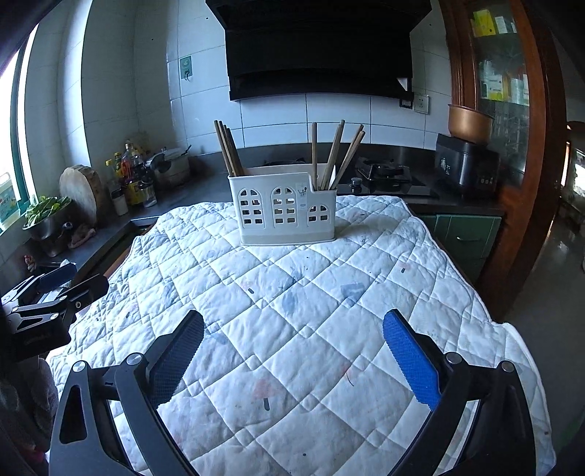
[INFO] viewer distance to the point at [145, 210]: 76.6 cm
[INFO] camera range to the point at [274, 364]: 23.1 cm
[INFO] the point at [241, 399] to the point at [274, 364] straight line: 5.7 cm
